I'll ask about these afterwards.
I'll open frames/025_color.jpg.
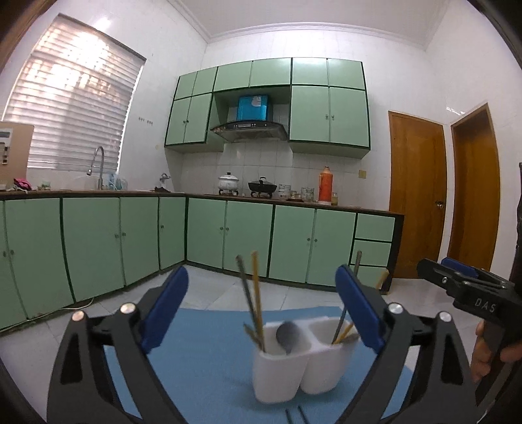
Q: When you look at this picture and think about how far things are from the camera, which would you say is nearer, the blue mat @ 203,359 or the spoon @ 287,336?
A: spoon
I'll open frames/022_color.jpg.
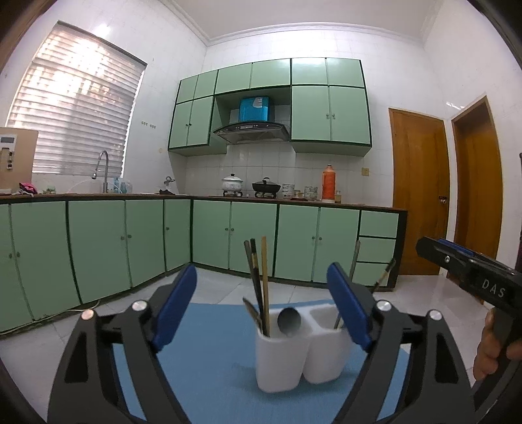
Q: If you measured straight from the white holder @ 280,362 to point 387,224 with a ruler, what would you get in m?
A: 1.71
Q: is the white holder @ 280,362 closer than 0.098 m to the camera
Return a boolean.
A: false
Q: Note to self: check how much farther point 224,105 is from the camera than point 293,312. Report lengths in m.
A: 2.06
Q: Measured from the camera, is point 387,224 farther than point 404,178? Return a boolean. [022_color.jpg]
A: false
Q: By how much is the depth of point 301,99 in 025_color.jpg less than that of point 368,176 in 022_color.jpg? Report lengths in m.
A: 0.30
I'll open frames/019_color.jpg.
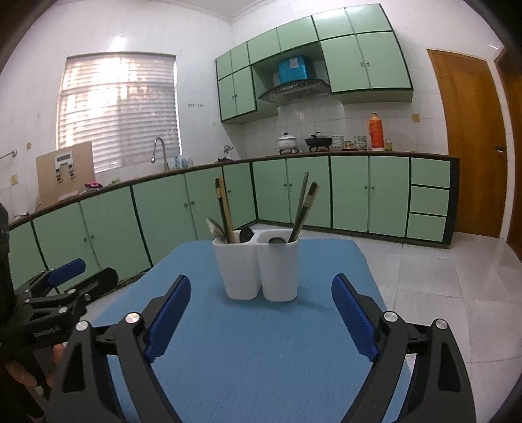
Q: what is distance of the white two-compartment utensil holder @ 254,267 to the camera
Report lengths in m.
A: 0.35
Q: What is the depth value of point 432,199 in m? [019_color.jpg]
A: 1.18
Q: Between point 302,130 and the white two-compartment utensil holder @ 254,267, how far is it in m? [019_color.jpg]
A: 2.36
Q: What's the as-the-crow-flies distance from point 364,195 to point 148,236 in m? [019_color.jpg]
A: 1.85
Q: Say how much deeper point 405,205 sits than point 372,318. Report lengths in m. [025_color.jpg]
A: 1.89
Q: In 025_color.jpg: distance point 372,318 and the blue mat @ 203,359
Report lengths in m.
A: 0.35
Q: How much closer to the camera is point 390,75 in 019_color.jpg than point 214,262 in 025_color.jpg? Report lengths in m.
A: 0.92
